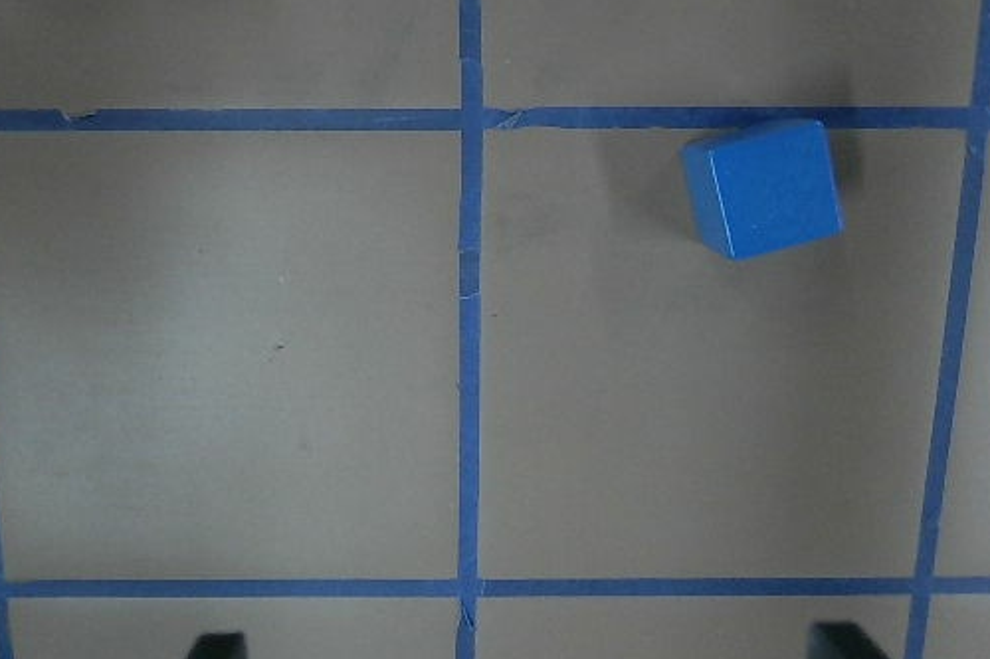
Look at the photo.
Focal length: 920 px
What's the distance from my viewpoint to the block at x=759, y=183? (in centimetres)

about 38.5 centimetres

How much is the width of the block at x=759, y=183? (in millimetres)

about 60 millimetres

